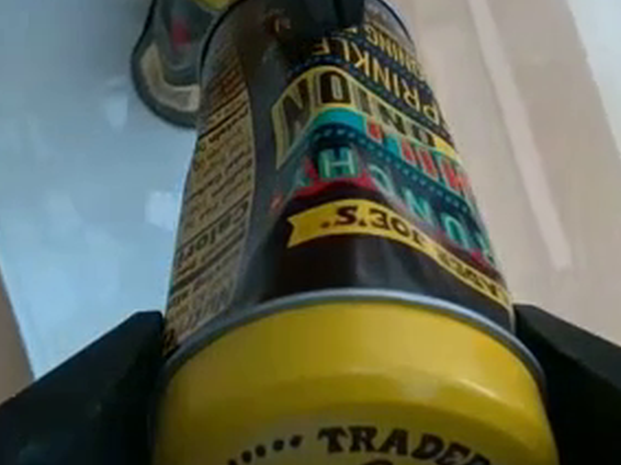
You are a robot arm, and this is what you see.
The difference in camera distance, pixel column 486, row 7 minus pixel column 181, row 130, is 6.9 cm.
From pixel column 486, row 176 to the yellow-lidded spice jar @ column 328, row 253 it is 27.9 cm.
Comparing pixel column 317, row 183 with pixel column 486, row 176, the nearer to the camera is pixel column 317, row 183.
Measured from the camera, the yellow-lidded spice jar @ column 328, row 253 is 7.9 cm away.
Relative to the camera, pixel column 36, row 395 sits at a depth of 7.5 cm.
